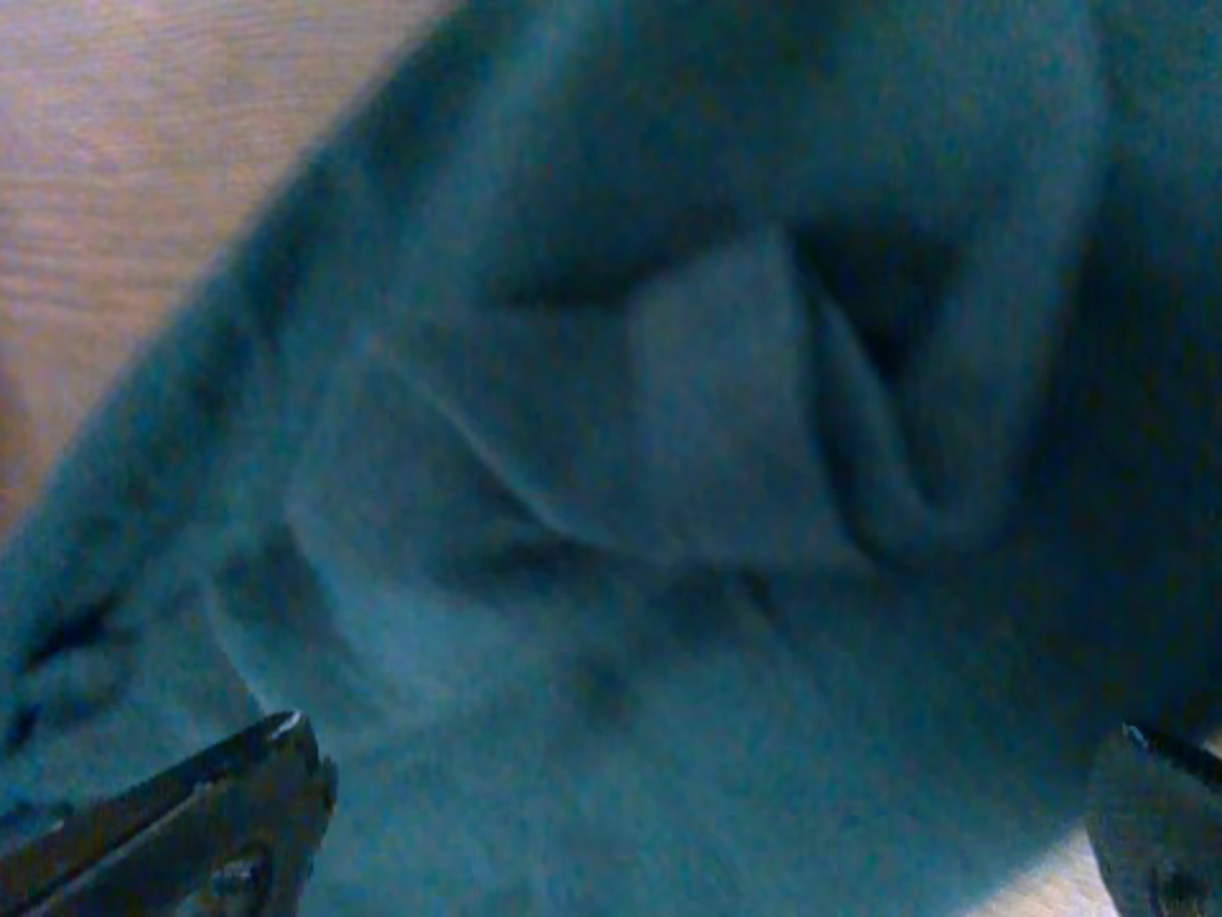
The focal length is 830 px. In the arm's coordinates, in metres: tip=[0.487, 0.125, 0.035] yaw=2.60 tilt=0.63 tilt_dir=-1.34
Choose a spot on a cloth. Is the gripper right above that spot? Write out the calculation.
Cloth: pixel (655, 610)
Going straight down, the gripper lands at: (827, 677)
Error right in the picture ~ -0.032 m
Error up in the picture ~ 0.008 m
Picture right, in the arm's axes = (cos(yaw), sin(yaw)) = (cos(2.60), sin(2.60)) = (-0.857, 0.516)
Picture up, in the arm's axes = (-sin(yaw), cos(yaw)) = (-0.516, -0.857)
Move = error right * picture right + error up * picture up = -0.032 * (-0.857, 0.516) + 0.008 * (-0.516, -0.857) = (0.023, -0.023) m
Goal = tip + move = (0.487, 0.125) + (0.023, -0.023) = (0.510, 0.102) m
Length of the move = sqrt(0.023**2 + (-0.023)**2) = 0.033 m
Lined up (within 0.02 m)? 0.033 >= 0.02, so no
